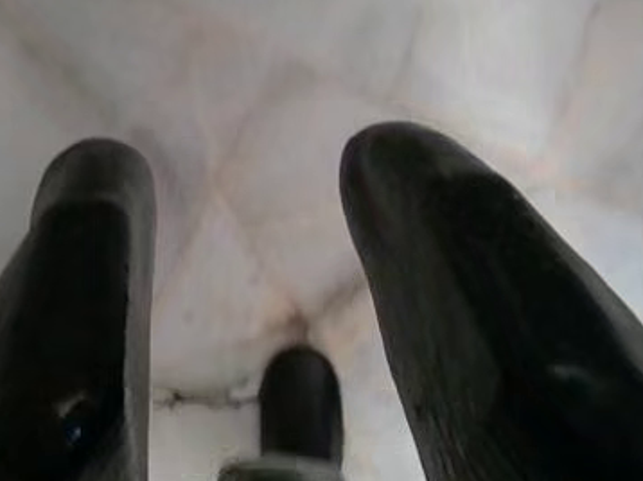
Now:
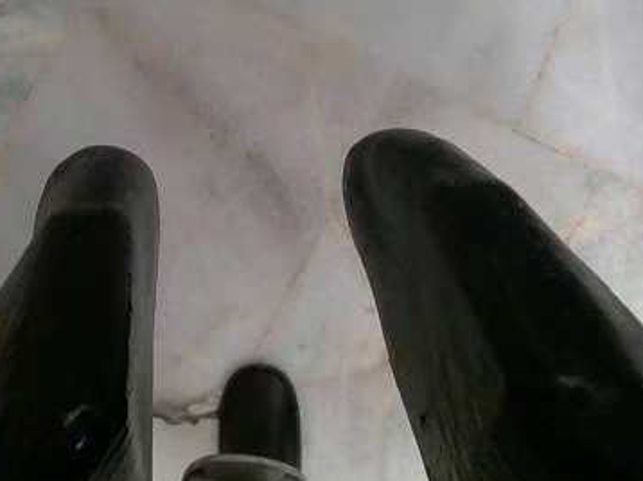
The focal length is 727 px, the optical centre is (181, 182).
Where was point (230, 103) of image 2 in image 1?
[118, 85]
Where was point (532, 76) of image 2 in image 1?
[400, 56]
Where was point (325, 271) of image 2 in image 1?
[210, 245]
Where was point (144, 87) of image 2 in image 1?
[35, 70]
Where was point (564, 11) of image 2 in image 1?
out of view
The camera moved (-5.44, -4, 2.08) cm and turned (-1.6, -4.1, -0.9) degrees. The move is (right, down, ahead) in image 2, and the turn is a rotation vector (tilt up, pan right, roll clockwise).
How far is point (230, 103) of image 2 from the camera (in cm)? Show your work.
Same point in image 1: (118, 85)
Lens distortion: small
Corrected for the turn = (118, 85) rotated by (1.6, 4.1, 0.9) degrees = (172, 64)
Shift in x = 172 - 230 = -58 px
Pixels from centre = 172 - 181 = -9 px
Depth = (focal length * move right - pixels from centre * move ahead) / shift = (727 * (-5.44) - (-9) * 2.08) / (-58) = (-3954.88 - (-18.72)) / (-58) = -3936.16 / (-58) = 67.9 cm
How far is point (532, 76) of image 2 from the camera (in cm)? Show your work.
Same point in image 1: (400, 56)
Lens distortion: small
Corrected for the turn = (400, 56) rotated by (1.6, 4.1, 0.9) degrees = (462, 36)
Shift in x = 462 - 532 = -70 px
Pixels from centre = 462 - 181 = 281 px
Depth = (focal length * move right - pixels from centre * move ahead) / shift = (727 * (-5.44) - 281 * 2.08) / (-70) = (-3954.88 - 584.48) / (-70) = -4539.36 / (-70) = 64.8 cm
